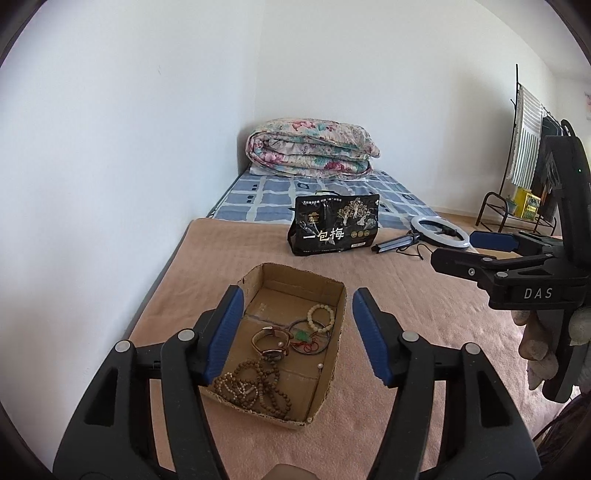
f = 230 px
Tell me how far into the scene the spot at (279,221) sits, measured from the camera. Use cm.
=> In camera coordinates, the spot at (279,221) has a depth of 74.2 centimetres.
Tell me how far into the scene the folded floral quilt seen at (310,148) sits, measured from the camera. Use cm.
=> In camera coordinates, the folded floral quilt seen at (310,148) has a depth of 118.5 centimetres.
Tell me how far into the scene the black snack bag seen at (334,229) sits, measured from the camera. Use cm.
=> In camera coordinates, the black snack bag seen at (334,229) has a depth of 56.9 centimetres.
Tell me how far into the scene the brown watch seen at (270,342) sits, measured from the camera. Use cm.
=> In camera coordinates, the brown watch seen at (270,342) has a depth of 33.5 centimetres.
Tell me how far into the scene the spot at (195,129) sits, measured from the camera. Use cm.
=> In camera coordinates, the spot at (195,129) has a depth of 57.8 centimetres.
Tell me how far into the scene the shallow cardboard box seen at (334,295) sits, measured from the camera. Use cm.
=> In camera coordinates, the shallow cardboard box seen at (334,295) has a depth of 40.5 centimetres.
